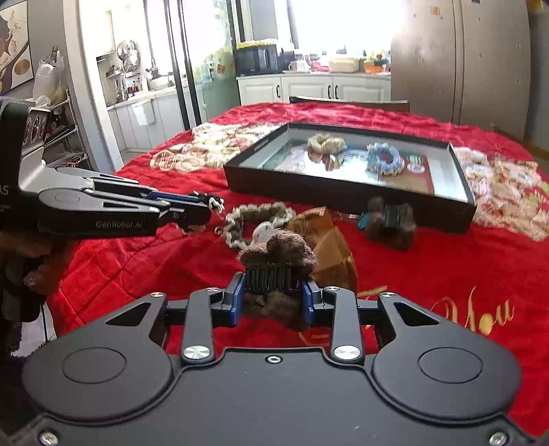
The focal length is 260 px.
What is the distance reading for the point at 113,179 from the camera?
203mm

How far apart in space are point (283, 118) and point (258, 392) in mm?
676

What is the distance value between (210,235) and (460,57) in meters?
1.544

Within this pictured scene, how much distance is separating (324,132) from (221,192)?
235 millimetres

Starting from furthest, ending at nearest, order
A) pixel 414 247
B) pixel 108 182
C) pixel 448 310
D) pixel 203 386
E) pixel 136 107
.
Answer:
1. pixel 136 107
2. pixel 414 247
3. pixel 108 182
4. pixel 448 310
5. pixel 203 386

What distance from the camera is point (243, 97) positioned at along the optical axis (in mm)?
2195

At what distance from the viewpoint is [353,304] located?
81 mm

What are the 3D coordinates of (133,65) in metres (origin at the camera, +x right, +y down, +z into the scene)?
(-2.131, -2.297, 2.974)

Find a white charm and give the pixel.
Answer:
(264,231)

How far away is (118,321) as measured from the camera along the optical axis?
0.065m

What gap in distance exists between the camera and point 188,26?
157.8cm

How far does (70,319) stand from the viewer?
183 mm

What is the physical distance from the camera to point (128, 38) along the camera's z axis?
276.1cm

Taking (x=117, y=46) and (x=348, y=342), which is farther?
(x=117, y=46)

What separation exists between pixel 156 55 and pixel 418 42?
343.8 centimetres

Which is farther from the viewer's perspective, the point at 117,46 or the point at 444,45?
the point at 117,46

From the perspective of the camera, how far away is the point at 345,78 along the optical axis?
1662mm

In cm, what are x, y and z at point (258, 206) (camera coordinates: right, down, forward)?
(-1.8, -1.2, 31.6)
